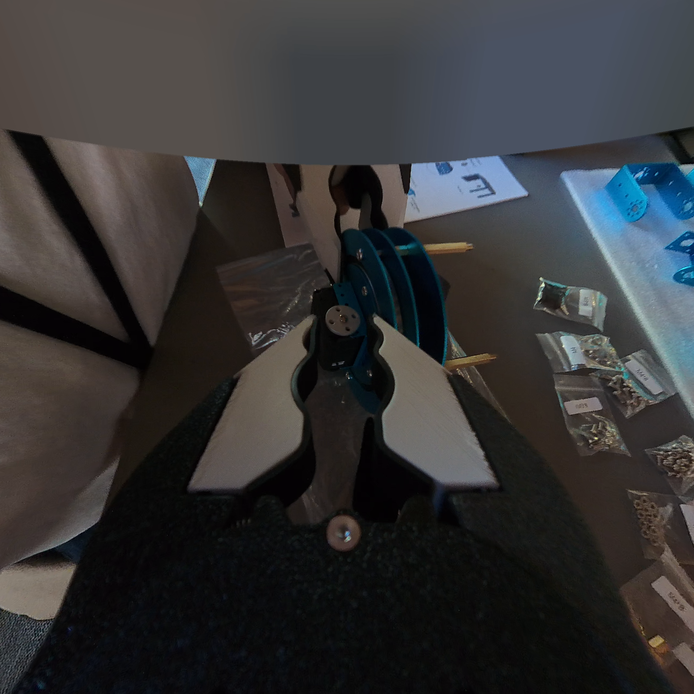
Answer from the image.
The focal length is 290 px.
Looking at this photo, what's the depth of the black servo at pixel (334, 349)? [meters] 0.177 meters
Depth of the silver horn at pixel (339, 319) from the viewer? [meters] 0.168 meters
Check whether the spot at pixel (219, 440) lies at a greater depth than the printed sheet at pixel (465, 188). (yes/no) no
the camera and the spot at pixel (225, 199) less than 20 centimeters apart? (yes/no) no
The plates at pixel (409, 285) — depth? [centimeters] 14.6 centimeters
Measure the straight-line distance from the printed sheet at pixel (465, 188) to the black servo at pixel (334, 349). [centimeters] 29.7 centimeters
